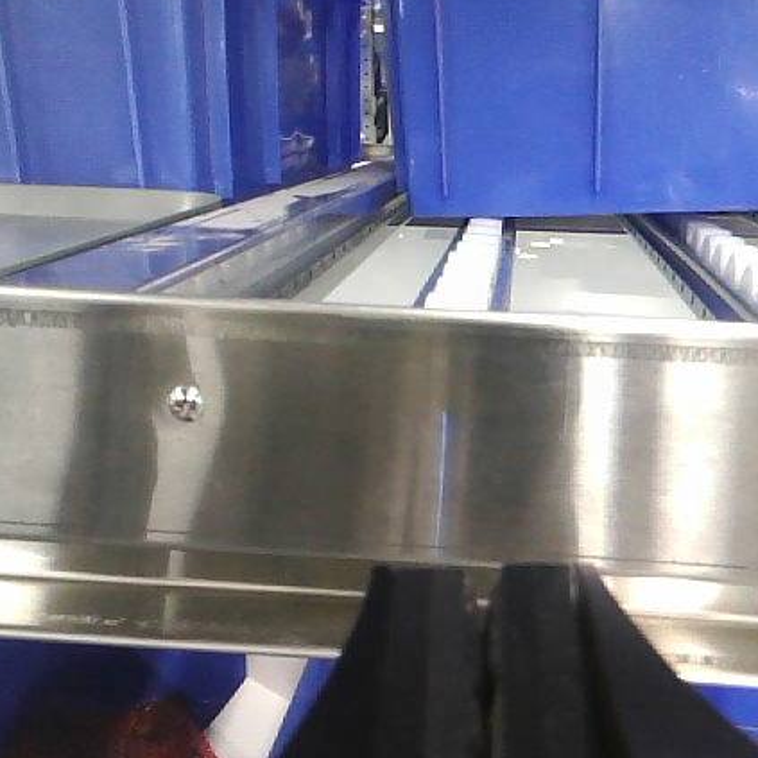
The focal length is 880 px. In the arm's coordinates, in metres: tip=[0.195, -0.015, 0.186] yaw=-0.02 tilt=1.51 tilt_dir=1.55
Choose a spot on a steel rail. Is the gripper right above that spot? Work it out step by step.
Steel rail: at (473, 450)
Going straight down, the gripper lands at: (474, 604)
Offset right in the picture ≈ 0.001 m
Offset up in the picture ≈ 0.091 m
Picture right, in the arm's axes = (cos(yaw), sin(yaw)) = (cos(-0.02), sin(-0.02)) = (1.000, -0.020)
Picture up, in the arm's axes = (-sin(yaw), cos(yaw)) = (0.020, 1.000)
Move = offset right × picture right + offset up × picture up = 0.001 × (1.000, -0.020) + 0.091 × (0.020, 1.000) = (0.003, 0.091) m
New position = tip + move = (0.195, -0.015) + (0.003, 0.091) = (0.198, 0.076) m
Length of the move = √(0.003² + 0.091²) = 0.091 m
Lined up (within 0.02 m)? 0.091 ≥ 0.02, so no
